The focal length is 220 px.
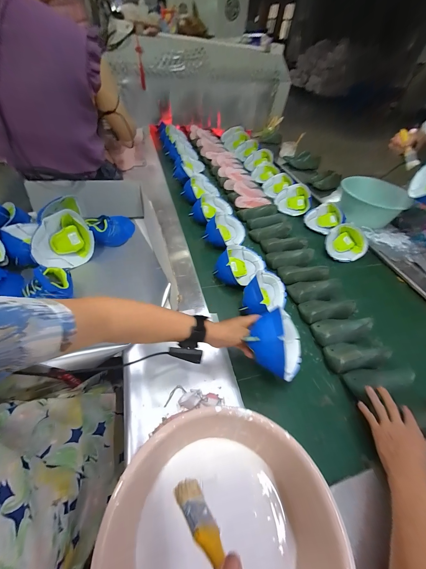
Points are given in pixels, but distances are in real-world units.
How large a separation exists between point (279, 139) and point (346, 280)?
5.346 ft

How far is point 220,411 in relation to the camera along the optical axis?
13.93 inches

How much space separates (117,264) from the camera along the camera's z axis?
0.73m

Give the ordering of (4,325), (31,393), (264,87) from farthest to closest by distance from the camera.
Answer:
(264,87)
(31,393)
(4,325)

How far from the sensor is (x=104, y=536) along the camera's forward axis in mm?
246

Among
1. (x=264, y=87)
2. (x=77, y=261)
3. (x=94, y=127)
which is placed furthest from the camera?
(x=264, y=87)

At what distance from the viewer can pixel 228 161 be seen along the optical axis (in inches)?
54.29

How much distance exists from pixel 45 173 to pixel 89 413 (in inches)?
31.23

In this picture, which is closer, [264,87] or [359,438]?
[359,438]

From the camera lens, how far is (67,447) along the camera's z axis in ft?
1.28

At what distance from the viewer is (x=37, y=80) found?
683 mm

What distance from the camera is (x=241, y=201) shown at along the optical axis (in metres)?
1.09

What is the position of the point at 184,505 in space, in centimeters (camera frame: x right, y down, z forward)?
(-3.2, 24.7, 22.9)

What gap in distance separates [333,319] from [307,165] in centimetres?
127.9

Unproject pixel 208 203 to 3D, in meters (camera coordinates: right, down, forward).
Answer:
(-0.023, -0.357, 1.014)

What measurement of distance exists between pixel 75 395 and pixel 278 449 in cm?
43.7

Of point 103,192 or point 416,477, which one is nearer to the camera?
point 416,477

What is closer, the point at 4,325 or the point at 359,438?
the point at 4,325

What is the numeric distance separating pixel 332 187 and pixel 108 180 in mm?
1228

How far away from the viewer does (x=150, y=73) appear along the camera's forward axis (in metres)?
1.50

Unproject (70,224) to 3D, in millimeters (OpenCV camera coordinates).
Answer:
(-436, -178, 684)

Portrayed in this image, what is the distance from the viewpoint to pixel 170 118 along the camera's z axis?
1.73 meters

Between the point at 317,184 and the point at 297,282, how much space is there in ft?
2.90
